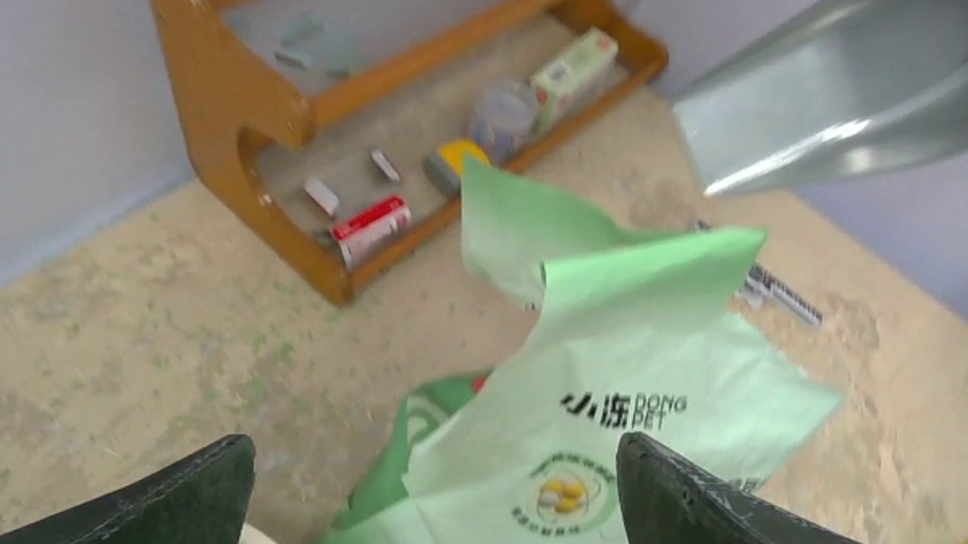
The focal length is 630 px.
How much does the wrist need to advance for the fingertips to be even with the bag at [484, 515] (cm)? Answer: roughly 4.7cm
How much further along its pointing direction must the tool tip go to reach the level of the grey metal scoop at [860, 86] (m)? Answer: roughly 0.170m
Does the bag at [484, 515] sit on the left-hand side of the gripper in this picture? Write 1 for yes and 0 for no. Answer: 0
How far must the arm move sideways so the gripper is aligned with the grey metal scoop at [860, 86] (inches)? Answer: right: 6.8in
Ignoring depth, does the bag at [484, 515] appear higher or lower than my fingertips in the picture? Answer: lower
